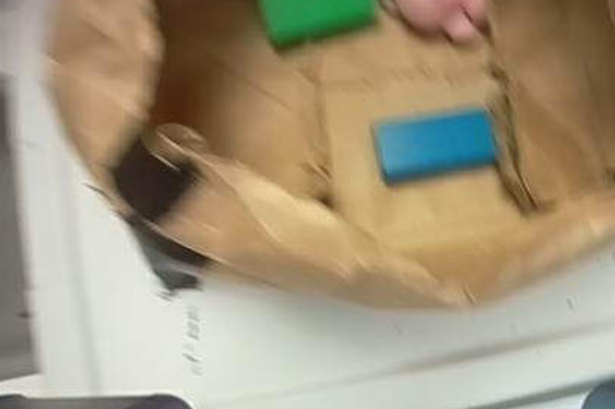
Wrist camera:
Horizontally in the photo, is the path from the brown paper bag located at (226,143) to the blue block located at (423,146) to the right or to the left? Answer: right
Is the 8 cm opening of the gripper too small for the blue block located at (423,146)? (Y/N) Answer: N
